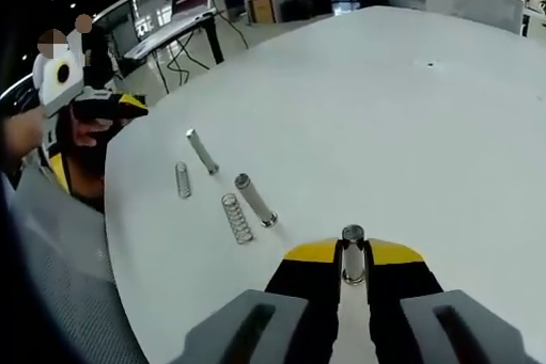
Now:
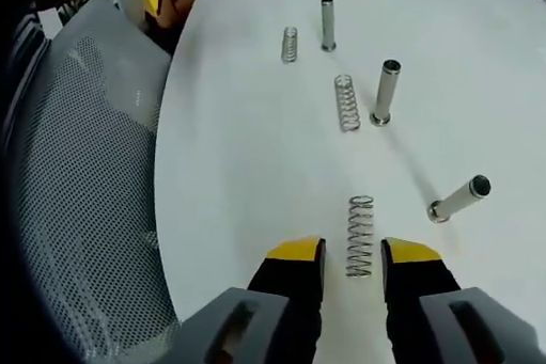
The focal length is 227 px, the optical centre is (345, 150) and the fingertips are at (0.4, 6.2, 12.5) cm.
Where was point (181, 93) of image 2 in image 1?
[120, 255]
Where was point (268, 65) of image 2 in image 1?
[171, 205]
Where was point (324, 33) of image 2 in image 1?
[203, 161]
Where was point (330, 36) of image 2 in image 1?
[209, 162]
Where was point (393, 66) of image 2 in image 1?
[244, 180]
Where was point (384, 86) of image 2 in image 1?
[248, 198]
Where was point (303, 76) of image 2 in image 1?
[199, 206]
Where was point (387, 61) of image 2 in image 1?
[237, 178]
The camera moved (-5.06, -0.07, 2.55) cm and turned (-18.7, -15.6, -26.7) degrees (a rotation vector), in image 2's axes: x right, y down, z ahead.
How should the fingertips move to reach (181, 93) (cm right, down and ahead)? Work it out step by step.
Same point in image 1: (120, 255)
Lens distortion: too large to triangulate
Depth by eye ≈ 19.6 cm
Right of the camera ≈ -18.1 cm
Down from the camera ≈ -6.3 cm
From the fingertips = (right, down, depth) - fingertips = (-18.1, -6.3, 19.6) - (0.4, 6.2, 12.5) = (-18.5, -12.5, 7.1) cm
If I closed now, would that point be between the fingertips? no
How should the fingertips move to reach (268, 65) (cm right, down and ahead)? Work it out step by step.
Same point in image 1: (171, 205)
Lens distortion: too large to triangulate
Depth by eye ≈ 21.4 cm
Right of the camera ≈ -7.9 cm
Down from the camera ≈ -8.8 cm
From the fingertips = (right, down, depth) - fingertips = (-7.9, -8.8, 21.4) - (0.4, 6.2, 12.5) = (-8.3, -15.0, 8.9) cm
If I closed now, would that point be between the fingertips? no
